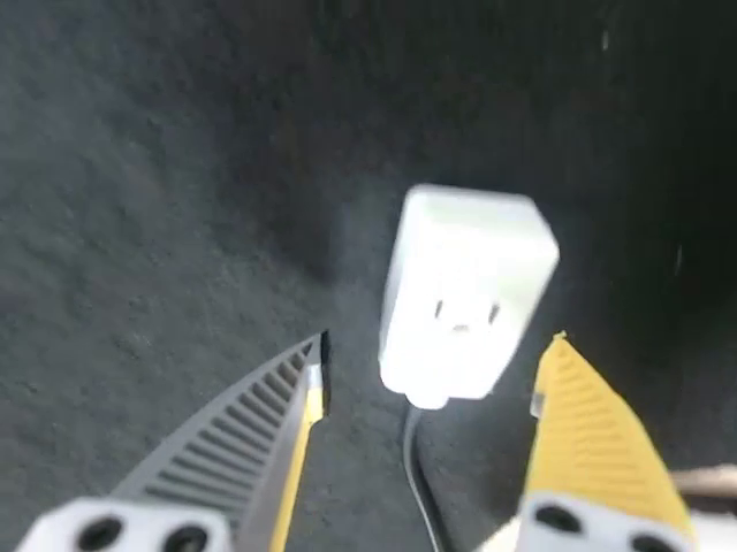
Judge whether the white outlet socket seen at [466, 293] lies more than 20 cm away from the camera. No
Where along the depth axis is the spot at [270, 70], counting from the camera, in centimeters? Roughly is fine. That's 11 cm.
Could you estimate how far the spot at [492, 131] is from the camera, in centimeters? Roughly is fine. 12 cm from the camera.
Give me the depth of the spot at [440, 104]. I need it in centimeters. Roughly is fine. It's roughly 12 cm from the lens.
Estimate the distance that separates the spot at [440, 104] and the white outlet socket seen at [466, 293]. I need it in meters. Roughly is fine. About 0.04 m apart.
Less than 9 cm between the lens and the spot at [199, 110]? No
